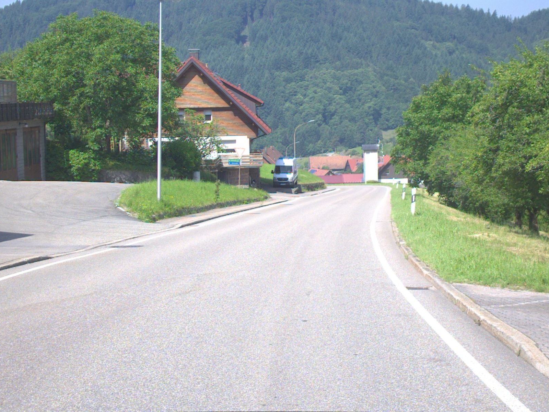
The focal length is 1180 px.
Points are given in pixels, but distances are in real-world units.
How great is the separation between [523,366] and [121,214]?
104 ft

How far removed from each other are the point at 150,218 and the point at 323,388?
3272cm

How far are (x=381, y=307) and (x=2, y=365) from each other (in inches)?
229

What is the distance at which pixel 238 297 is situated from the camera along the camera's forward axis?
15.5m

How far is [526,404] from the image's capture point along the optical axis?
27.2 ft

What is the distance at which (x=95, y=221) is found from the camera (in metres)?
37.4

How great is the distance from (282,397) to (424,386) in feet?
3.85

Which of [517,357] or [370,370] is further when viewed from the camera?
[517,357]

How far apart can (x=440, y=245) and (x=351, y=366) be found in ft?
44.4

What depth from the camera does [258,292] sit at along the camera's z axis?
16267 mm

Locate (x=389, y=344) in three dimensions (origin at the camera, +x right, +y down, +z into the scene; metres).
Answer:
(1.10, 1.31, 11.23)

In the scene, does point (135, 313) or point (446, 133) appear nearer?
point (135, 313)

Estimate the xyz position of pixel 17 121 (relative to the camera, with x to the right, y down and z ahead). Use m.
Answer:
(-15.59, -5.10, 71.14)

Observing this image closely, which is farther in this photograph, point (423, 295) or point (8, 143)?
point (8, 143)

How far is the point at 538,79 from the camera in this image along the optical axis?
2863 cm

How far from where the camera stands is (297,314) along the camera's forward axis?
13632mm

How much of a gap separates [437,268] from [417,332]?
744 centimetres

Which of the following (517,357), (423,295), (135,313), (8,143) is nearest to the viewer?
(517,357)

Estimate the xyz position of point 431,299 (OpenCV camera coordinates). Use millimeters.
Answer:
(2060, 1221, 15414)

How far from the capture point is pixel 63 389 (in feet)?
28.3

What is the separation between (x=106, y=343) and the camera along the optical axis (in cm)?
1107

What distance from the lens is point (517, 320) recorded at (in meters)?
12.6

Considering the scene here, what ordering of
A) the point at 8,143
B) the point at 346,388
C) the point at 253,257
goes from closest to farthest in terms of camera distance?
the point at 346,388
the point at 253,257
the point at 8,143
